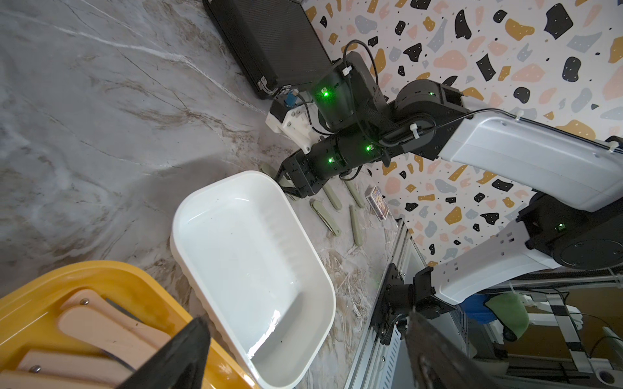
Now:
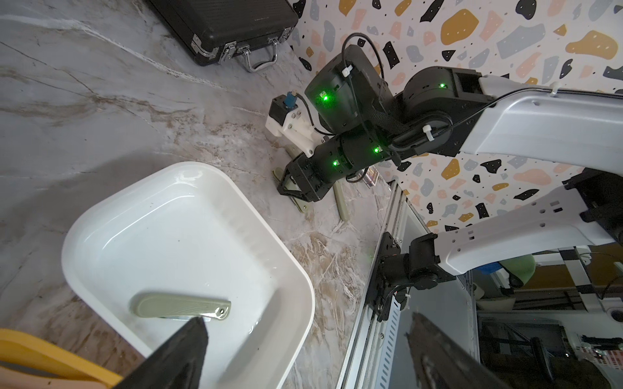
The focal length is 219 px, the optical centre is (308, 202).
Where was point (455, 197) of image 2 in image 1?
[455, 242]
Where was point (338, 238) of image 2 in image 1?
[351, 259]
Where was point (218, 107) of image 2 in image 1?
[269, 132]
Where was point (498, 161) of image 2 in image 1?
[496, 215]
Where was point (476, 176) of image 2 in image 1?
[476, 225]
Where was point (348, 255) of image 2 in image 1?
[359, 277]
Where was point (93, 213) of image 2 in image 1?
[193, 197]
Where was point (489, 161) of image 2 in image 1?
[488, 213]
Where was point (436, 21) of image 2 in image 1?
hidden
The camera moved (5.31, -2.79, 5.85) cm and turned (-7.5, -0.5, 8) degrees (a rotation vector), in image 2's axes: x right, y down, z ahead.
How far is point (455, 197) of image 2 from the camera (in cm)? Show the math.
In image 1: (455, 242)
Lens distortion: small
Without the rotation = (455, 242) rotated by (7.5, 0.5, -8) degrees = (459, 192)
Parallax in y = 192 − 197 = -5 px, too small to triangulate
Depth by eye ≈ 66.3 cm
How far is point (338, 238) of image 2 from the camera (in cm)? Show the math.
In image 1: (351, 259)
Lens distortion: small
Without the rotation = (351, 259) rotated by (7.5, 0.5, -8) degrees = (357, 223)
Parallax in x = 357 − 338 = 19 px
Pixels from centre = 357 − 308 = 49 px
Depth = (focal length × move right − pixels from centre × move ahead) ÷ parallax = (219 × 5.31 − 49 × 5.85) ÷ 19 = (1162.89 − 286.65) ÷ 19 = 876.24 ÷ 19 = 46.1 cm
